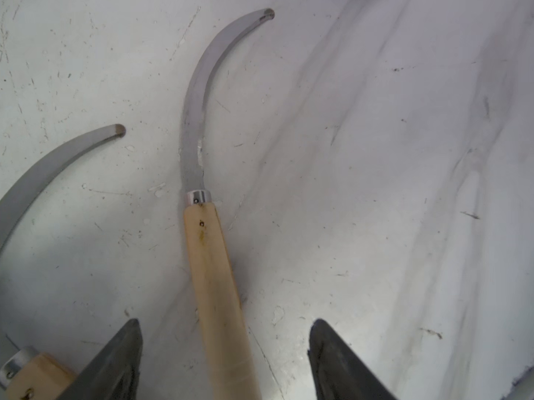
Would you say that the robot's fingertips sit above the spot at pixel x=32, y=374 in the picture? Yes.
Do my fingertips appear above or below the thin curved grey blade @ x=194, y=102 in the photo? Below.
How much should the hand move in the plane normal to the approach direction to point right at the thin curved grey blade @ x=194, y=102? 2.6 cm left, 6.2 cm up.
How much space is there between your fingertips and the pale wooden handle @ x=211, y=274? Approximately 3.8 cm.
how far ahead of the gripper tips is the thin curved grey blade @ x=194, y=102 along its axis Approximately 12.6 cm.
